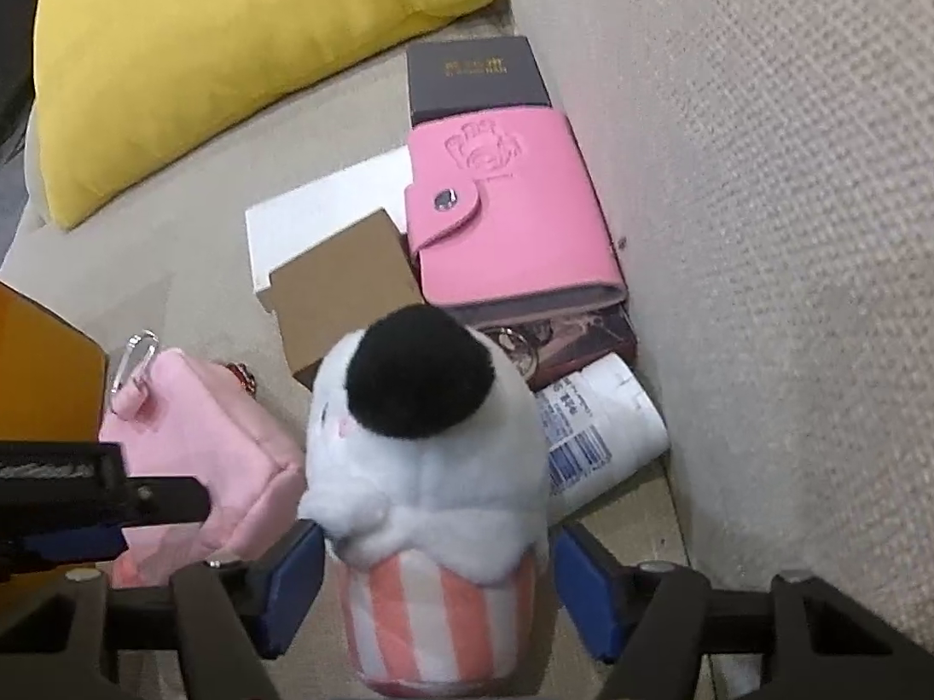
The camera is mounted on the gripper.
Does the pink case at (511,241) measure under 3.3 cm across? No.
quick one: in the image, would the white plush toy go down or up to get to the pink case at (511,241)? Up.
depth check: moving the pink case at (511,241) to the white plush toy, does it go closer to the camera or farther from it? Closer.
